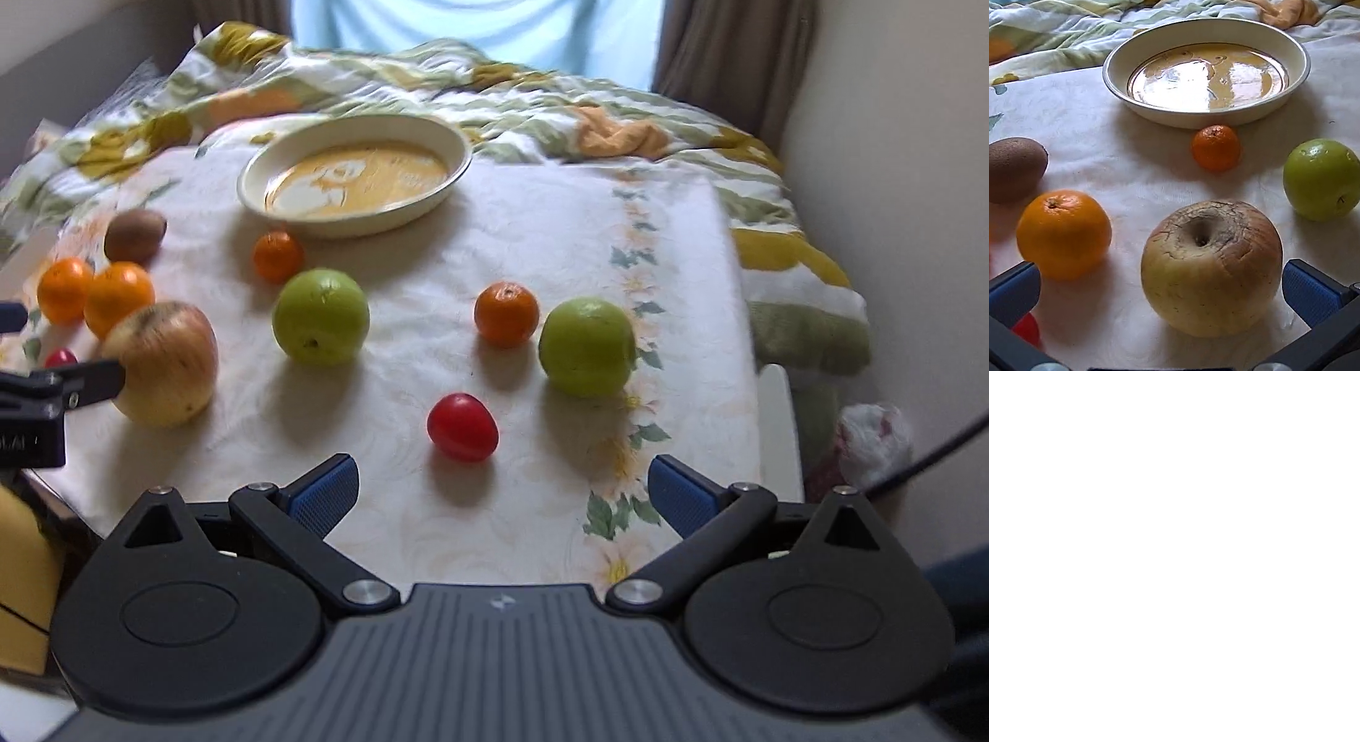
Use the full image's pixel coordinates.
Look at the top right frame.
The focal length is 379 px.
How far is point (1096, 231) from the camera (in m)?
0.216
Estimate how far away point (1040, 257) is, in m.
0.206
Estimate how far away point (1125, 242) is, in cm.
24.5
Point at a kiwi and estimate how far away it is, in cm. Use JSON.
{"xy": [1009, 169], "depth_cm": 26.9}
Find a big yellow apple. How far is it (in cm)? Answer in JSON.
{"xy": [1211, 267], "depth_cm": 15.7}
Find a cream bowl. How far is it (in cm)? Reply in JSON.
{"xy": [1293, 56], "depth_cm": 34.9}
